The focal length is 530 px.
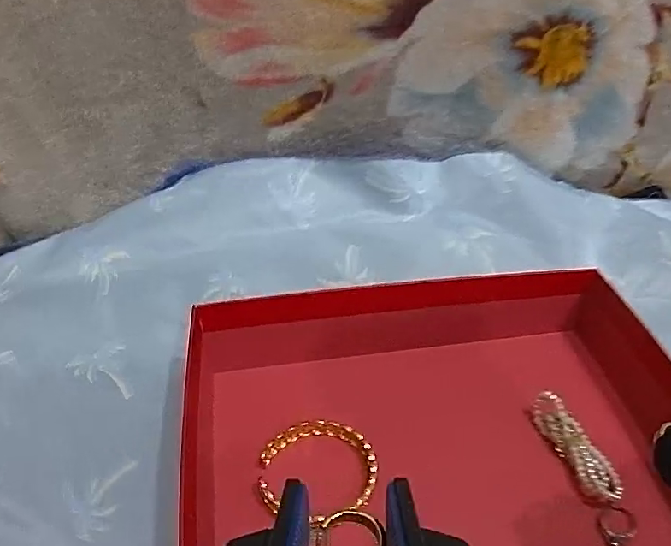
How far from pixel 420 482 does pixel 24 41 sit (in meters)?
0.375

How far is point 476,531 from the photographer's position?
20.8cm

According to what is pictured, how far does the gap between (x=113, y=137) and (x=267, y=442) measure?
260mm

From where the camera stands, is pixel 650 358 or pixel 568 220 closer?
pixel 650 358

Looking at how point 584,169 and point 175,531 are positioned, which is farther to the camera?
point 584,169

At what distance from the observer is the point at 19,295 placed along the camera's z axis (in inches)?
13.17

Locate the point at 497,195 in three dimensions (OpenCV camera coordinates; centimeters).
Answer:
(12.0, -6.1, 38.1)

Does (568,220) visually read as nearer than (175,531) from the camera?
No

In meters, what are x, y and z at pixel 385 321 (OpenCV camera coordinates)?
(0.028, 0.027, 0.294)

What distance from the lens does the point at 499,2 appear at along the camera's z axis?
32.5cm

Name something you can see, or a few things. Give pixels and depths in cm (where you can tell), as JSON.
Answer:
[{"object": "red tray", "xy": [388, 306], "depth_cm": 29.0}, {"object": "gold hoop earring", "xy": [364, 539]}]

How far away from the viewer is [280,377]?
28.9cm

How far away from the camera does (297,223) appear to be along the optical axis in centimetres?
38.3

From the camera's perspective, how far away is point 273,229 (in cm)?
37.9

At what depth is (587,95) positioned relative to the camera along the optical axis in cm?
37.7

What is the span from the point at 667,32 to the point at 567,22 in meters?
0.096

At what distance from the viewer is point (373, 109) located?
383 millimetres

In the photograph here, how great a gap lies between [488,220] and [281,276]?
0.155m
